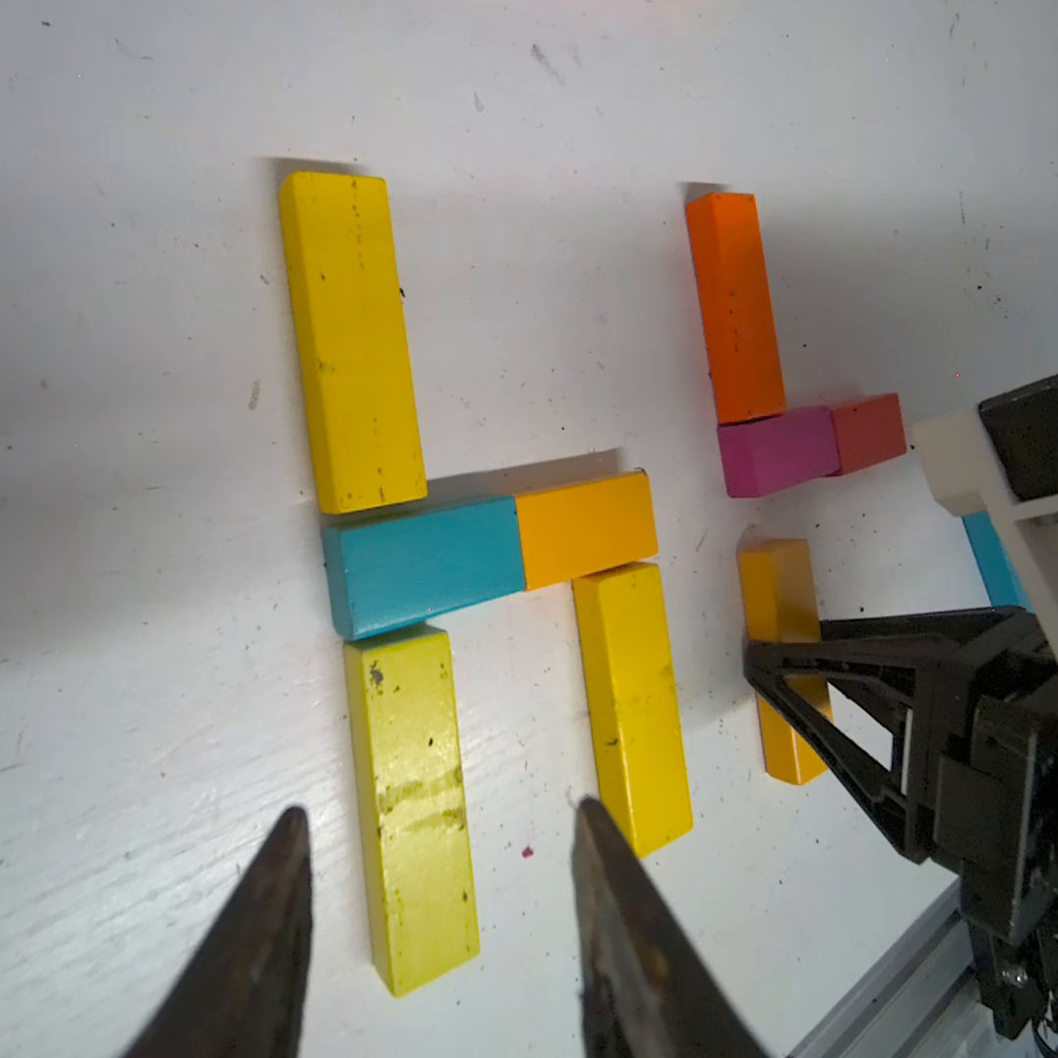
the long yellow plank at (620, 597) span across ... 33mm
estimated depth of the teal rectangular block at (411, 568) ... 191mm
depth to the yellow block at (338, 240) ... 188mm
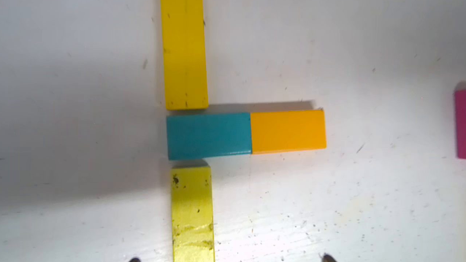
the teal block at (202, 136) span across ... 28mm
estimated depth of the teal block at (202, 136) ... 172mm
